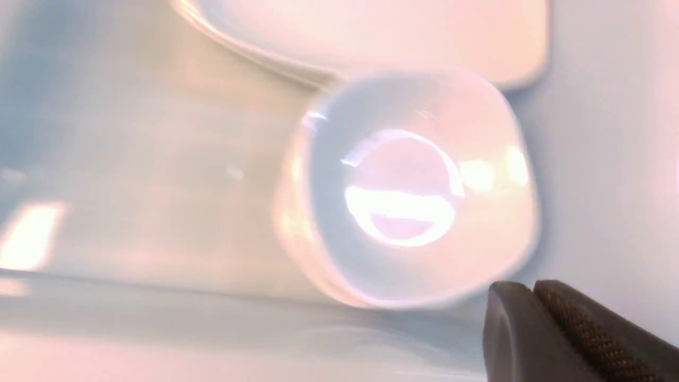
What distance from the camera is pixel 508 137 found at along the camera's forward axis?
25.8 centimetres

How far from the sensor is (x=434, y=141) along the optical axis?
0.874ft

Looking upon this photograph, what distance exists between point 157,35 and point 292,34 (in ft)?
0.325

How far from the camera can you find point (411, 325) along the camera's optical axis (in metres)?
0.316

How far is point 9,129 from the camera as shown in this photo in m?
0.285

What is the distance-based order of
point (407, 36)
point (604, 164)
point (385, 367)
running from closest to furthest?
1. point (385, 367)
2. point (604, 164)
3. point (407, 36)

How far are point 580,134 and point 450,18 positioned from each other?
11.1 centimetres

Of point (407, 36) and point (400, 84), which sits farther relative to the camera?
point (407, 36)

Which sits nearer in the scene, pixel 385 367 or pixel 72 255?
pixel 385 367

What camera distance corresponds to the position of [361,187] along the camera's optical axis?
252mm

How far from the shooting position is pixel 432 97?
0.260 m

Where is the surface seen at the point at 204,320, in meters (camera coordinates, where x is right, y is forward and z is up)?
(-0.082, 0.288, -0.074)

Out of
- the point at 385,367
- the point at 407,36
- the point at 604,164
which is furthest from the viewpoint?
the point at 407,36

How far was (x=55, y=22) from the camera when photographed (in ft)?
1.005

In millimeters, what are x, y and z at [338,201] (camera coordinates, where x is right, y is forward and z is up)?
(-2, 246, -2)

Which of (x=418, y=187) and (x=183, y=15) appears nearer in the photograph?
(x=418, y=187)

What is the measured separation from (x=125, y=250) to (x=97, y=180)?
46 millimetres

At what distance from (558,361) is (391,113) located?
192 millimetres

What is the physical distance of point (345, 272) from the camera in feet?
0.732

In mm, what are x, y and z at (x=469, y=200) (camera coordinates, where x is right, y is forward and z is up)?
(69, 259, -2)

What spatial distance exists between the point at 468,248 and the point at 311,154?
0.308ft

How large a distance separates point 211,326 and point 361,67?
18.0 centimetres

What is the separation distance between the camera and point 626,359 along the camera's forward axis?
0.084 metres
